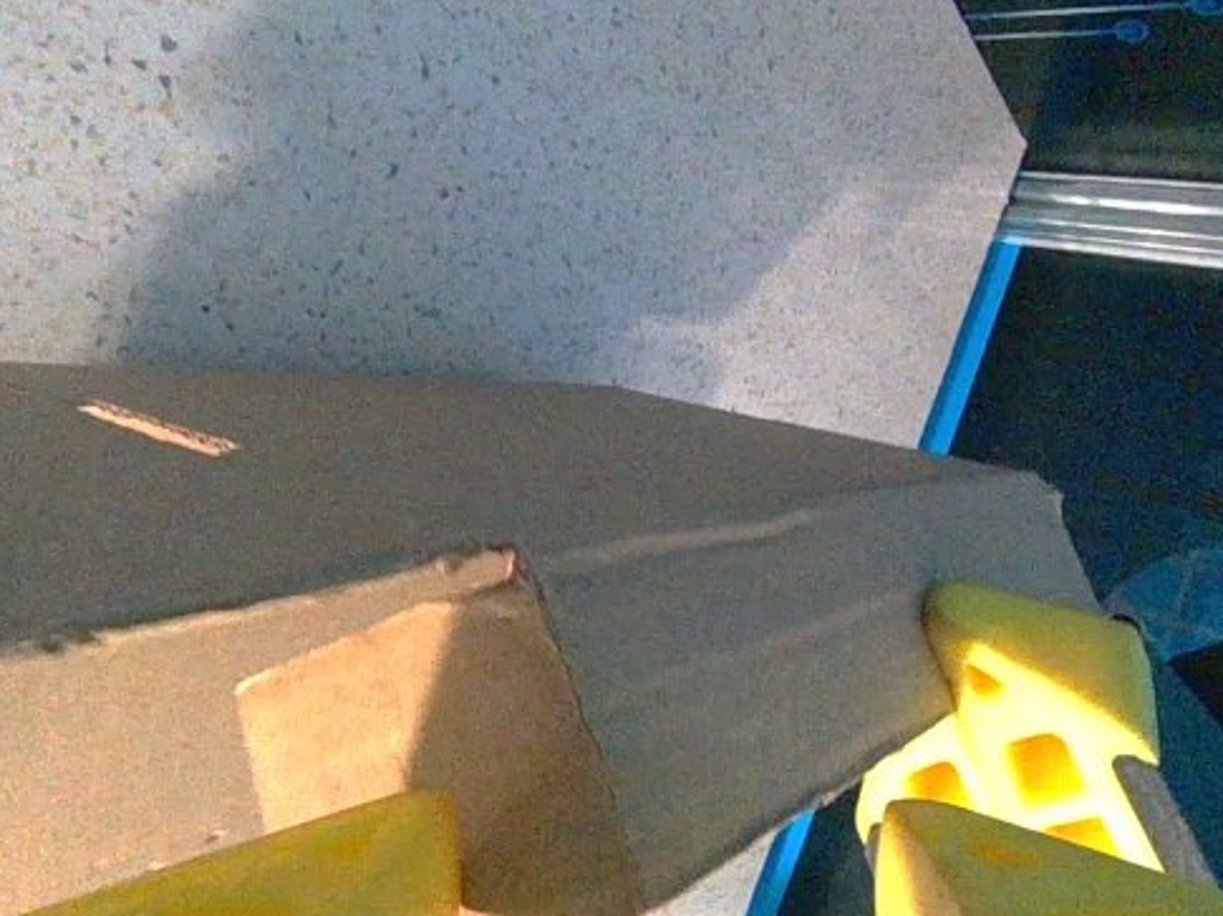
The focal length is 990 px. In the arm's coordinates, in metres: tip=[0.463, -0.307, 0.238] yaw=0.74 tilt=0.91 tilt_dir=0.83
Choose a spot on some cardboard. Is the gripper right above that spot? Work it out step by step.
Cardboard: pixel (611, 616)
Going straight down, the gripper lands at: (666, 849)
Error right in the picture ≈ 0.010 m (measured in the arm's xy plane; from this camera angle, the point appears left of the landing spot)
Error up in the picture ≈ 0.015 m
Picture right, in the arm's axes = (cos(yaw), sin(yaw)) = (cos(0.74), sin(0.74)) = (0.738, 0.674)
Picture up, in the arm's axes = (-sin(yaw), cos(yaw)) = (-0.674, 0.738)
Move = error right · picture right + error up · picture up = 0.010 · (0.738, 0.674) + 0.015 · (-0.674, 0.738) = (-0.003, 0.018) m
Target = tip + move = (0.463, -0.307) + (-0.003, 0.018) = (0.460, -0.289) m
Length of the move = √((-0.003)² + 0.018²) = 0.018 m
Lined up (within 0.02 m)? 0.018 < 0.02, so yes
